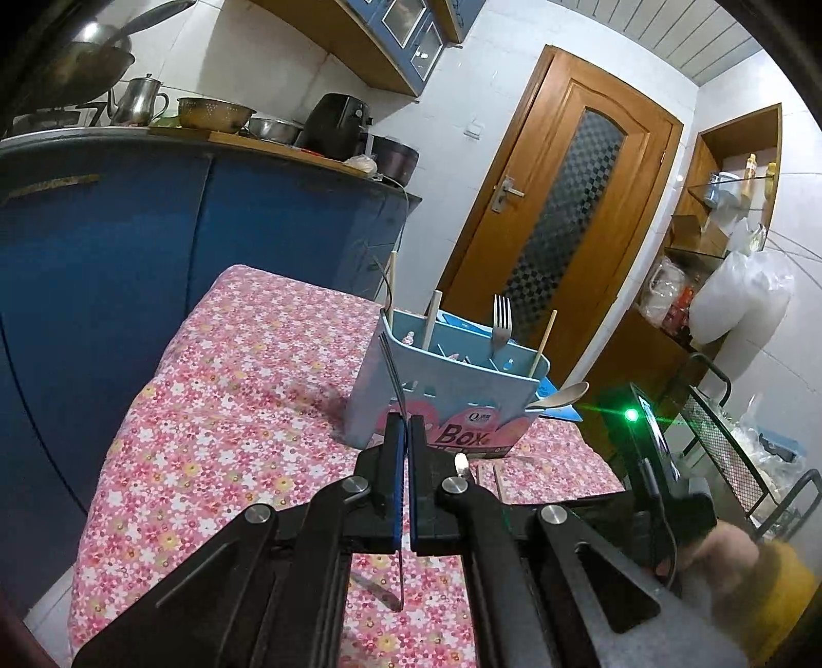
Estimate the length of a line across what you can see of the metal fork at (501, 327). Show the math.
Actual size ≈ 5.6 cm
Opposite edges: (500, 349), (504, 296)
Size in the image = √((504 - 500)² + (349 - 296)²) = 53 px
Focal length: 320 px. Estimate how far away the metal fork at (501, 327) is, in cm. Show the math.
Depth = focal length · actual size / size in the image = 320 · 5.6 / 53 = 33.8 cm
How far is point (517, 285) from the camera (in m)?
1.487
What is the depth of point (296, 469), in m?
0.216
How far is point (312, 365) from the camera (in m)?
0.340
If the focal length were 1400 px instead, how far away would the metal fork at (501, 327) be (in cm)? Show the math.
Depth = focal length · actual size / size in the image = 1400 · 5.6 / 53 = 147.9 cm
